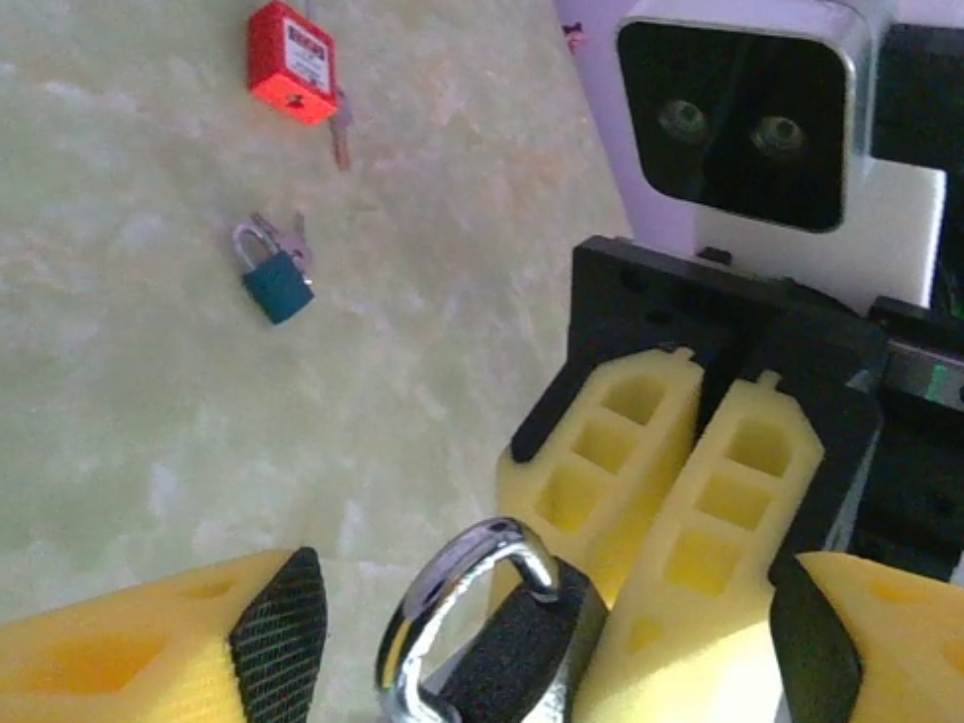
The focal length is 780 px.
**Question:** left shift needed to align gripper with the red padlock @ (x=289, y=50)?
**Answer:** yes

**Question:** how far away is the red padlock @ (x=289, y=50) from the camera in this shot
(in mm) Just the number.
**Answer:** 359

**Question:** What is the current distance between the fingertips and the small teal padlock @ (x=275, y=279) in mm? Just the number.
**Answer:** 253

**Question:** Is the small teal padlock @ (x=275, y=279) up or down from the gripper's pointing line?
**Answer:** down

